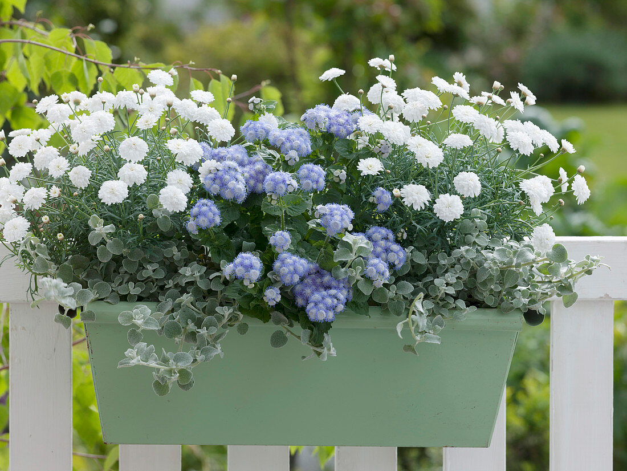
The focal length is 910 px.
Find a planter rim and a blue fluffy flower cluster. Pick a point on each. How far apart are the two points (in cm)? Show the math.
Planter rim: at (349, 316), depth ≈ 118.1 cm
Blue fluffy flower cluster: at (321, 295), depth ≈ 111.4 cm
Gap in the image plane ≈ 4.9 cm
Depth gap = 118.1 − 111.4 = 6.7 cm
Straight-line distance = √(gap in the image plane² + depth gap²) = √(4.9² + 6.7²) = 8.3 cm
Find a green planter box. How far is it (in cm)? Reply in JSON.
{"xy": [314, 387], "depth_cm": 124.7}
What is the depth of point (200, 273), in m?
1.171
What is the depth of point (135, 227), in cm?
120.6
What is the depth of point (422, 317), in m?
1.147
